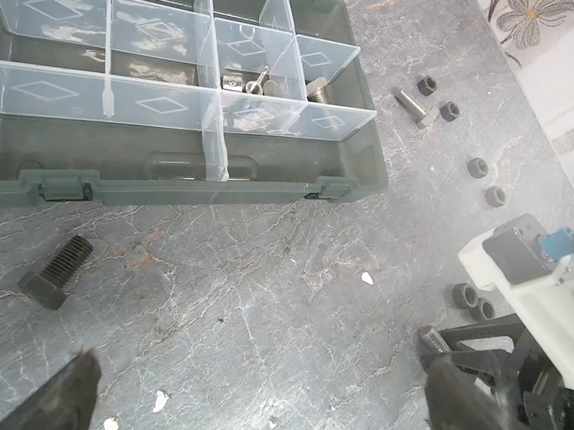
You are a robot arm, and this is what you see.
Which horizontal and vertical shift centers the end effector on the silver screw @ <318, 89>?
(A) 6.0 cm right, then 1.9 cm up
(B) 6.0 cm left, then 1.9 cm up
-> A
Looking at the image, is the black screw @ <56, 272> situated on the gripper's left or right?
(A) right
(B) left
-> B
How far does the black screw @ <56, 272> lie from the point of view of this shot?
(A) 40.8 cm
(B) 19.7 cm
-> B
